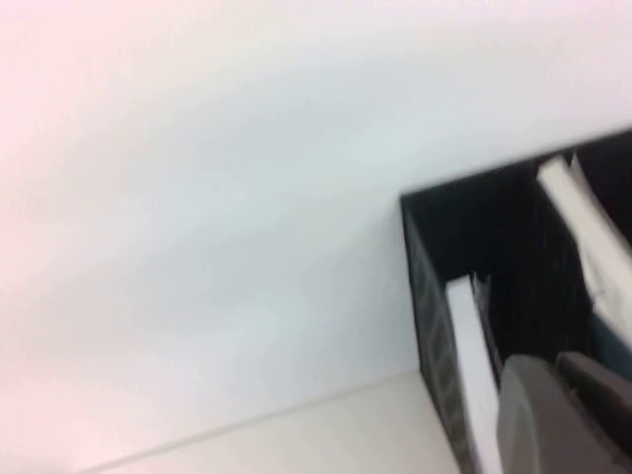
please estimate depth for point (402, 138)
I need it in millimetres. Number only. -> 369
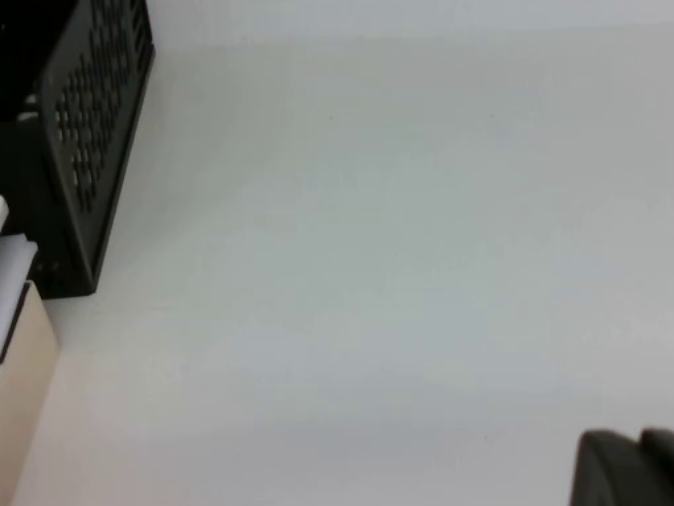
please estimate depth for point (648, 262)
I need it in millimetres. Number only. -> 381
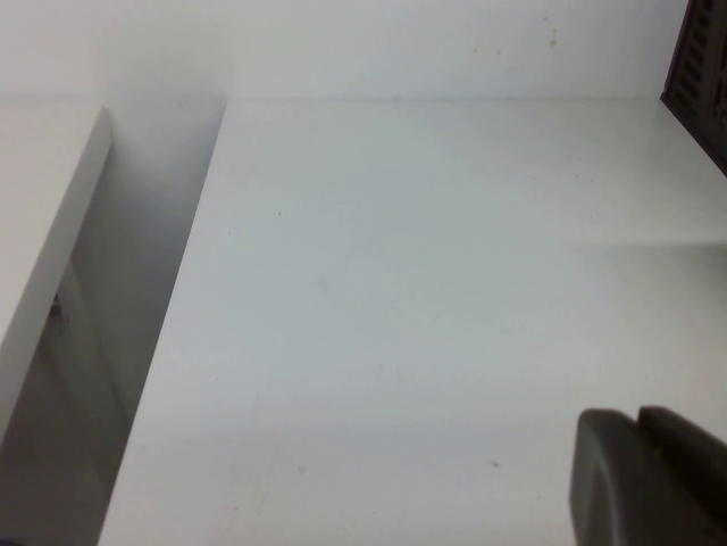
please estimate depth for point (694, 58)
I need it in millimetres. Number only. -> 550
